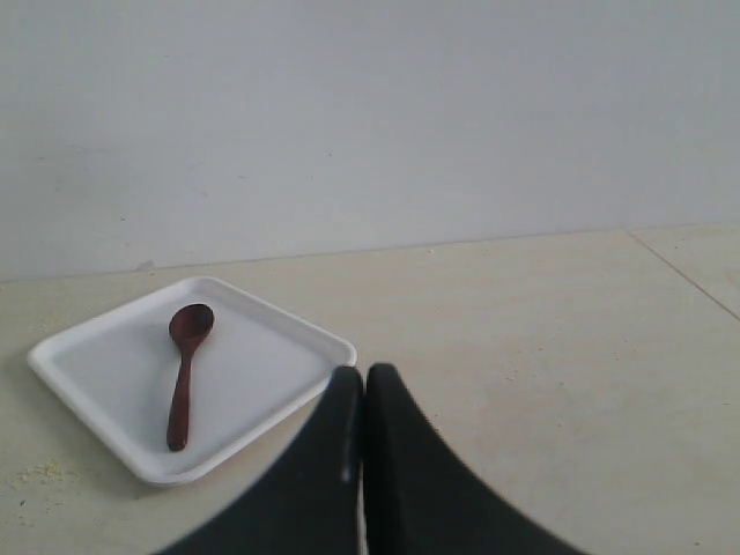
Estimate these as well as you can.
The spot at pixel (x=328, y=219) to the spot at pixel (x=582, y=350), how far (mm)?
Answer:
320 mm
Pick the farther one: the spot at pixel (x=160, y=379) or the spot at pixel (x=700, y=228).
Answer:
the spot at pixel (x=700, y=228)
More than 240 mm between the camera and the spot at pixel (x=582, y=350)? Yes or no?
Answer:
yes
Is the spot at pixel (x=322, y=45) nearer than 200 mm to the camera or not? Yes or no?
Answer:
no
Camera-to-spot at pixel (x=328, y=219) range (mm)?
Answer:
675 mm
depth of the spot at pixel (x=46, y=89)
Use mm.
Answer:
578 mm
